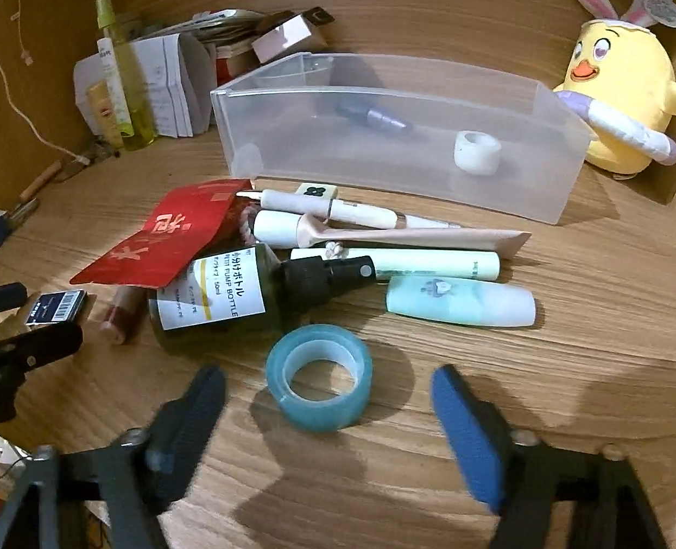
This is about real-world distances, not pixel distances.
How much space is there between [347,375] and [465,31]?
42.2 centimetres

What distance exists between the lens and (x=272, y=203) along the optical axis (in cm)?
18.2

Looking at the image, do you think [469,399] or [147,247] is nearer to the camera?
[469,399]

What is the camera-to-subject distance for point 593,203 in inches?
8.85

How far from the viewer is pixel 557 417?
0.364ft

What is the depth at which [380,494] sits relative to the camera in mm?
99

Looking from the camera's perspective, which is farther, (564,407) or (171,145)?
(171,145)

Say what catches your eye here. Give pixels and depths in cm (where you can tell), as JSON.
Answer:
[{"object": "clear plastic bin", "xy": [387, 169]}, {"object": "small white roll", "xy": [477, 153], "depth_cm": 18.8}, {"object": "grey tube", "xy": [377, 117], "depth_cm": 19.2}, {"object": "red envelope", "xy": [170, 245], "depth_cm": 14.2}, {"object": "light blue tape roll", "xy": [317, 413], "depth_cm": 10.9}, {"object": "yellow chick plush", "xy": [616, 88]}]

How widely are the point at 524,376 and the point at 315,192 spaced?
0.16 meters

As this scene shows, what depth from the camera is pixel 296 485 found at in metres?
0.10

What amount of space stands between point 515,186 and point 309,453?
0.20m

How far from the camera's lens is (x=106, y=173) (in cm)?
31.4

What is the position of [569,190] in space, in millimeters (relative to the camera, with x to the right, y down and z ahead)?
(154, -57, 179)

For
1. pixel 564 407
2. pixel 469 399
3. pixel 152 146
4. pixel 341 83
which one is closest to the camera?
pixel 469 399

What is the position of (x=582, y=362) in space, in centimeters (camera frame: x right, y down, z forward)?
(12.0, 4.1, 12.8)

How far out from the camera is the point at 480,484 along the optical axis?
0.209 ft

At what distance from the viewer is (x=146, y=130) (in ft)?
1.15

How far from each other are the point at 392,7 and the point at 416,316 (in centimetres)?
39.7
